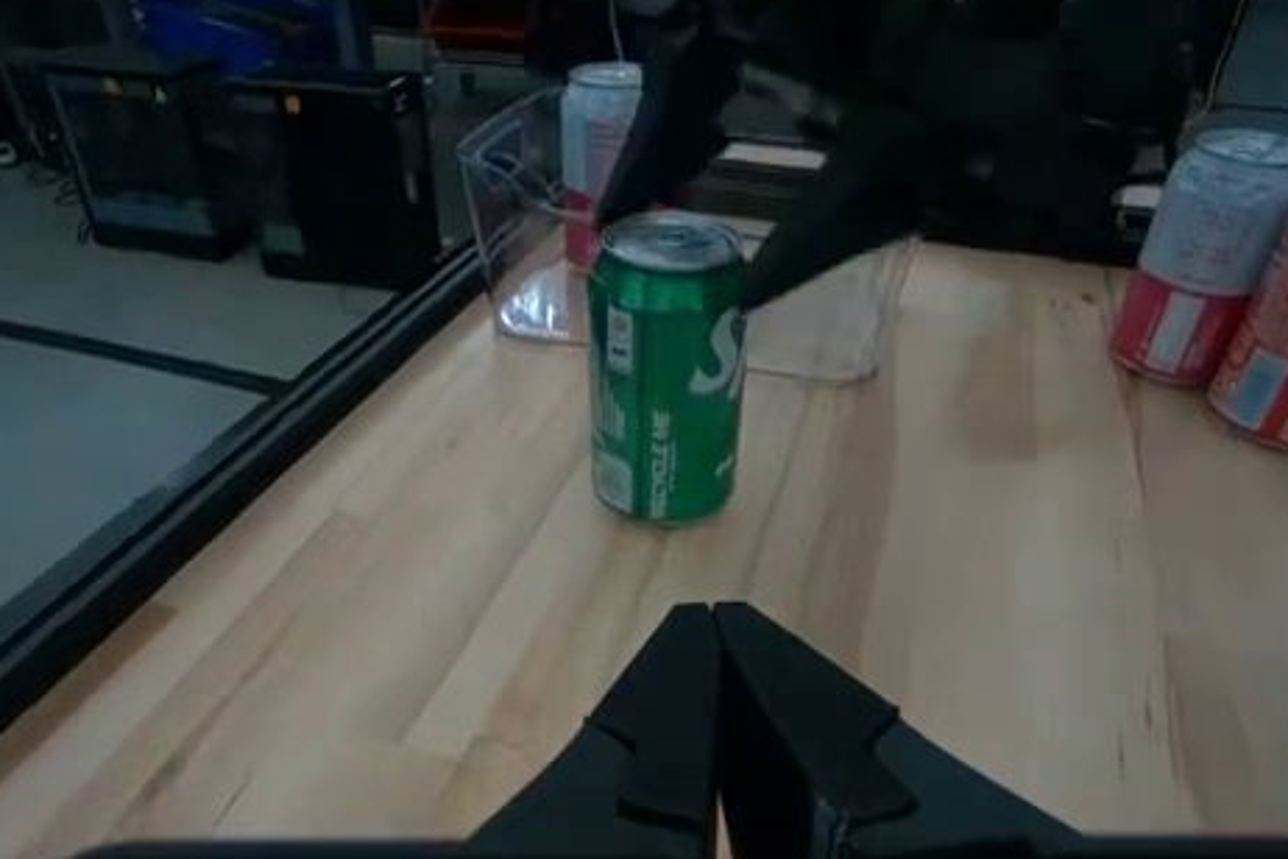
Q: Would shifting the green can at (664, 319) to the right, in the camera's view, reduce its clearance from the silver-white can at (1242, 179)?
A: yes
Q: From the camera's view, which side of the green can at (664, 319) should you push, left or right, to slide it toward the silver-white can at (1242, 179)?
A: left
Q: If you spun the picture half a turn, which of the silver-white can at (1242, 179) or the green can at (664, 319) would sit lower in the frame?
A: the silver-white can
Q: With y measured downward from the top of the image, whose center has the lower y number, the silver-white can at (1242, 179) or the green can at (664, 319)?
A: the silver-white can
